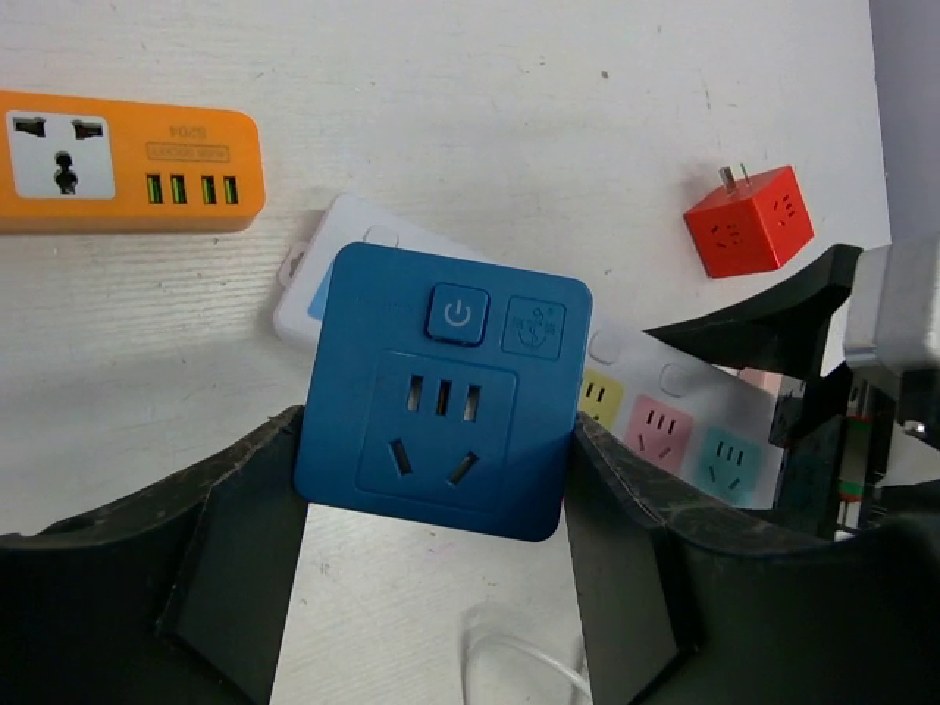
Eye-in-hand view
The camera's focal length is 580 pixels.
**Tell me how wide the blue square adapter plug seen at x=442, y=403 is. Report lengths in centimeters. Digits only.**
5.8

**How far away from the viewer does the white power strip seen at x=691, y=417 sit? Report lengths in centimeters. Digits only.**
29.9

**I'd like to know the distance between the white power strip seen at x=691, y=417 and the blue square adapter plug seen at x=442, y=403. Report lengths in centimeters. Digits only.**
21.2

